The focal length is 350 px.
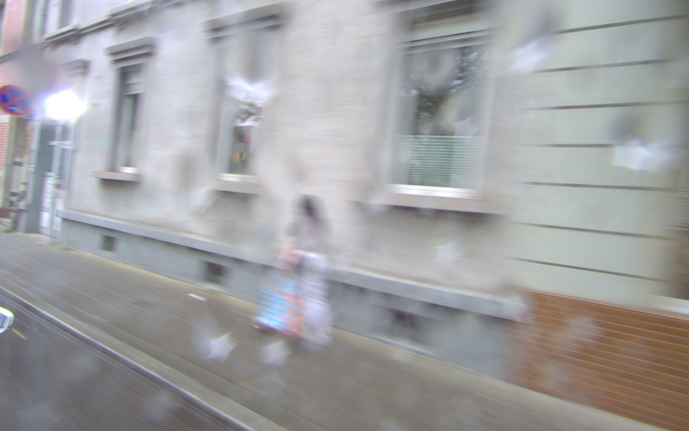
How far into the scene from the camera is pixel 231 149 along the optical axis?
19.9 feet

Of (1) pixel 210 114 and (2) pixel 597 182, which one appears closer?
(2) pixel 597 182

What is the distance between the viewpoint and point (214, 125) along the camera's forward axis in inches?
224

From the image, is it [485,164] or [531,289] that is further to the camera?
[485,164]

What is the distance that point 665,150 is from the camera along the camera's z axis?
2908 mm

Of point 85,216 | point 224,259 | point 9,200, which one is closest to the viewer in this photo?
point 224,259

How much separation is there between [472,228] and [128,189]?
21.0 feet

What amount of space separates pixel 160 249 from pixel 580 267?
19.9ft

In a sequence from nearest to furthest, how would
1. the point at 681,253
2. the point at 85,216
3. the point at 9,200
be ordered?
1. the point at 681,253
2. the point at 85,216
3. the point at 9,200

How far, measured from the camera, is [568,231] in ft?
10.6

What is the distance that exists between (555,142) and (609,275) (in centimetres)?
123

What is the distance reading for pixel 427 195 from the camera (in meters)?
4.10

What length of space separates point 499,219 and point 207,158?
443 cm

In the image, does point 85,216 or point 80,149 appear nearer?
point 85,216

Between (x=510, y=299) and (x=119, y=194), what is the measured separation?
7.14m

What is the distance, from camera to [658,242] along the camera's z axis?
2.89 metres

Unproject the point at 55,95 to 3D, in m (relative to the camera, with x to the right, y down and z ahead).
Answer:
(-7.52, -3.22, 9.16)

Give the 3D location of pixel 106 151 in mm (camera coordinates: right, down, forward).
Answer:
(-4932, -1452, 7278)

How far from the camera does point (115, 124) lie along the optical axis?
7.31 meters

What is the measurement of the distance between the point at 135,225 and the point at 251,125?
10.6 ft

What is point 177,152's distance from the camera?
241 inches

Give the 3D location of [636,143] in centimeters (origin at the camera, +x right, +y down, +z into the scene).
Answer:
(247, -66, 301)

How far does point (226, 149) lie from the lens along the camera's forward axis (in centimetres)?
589
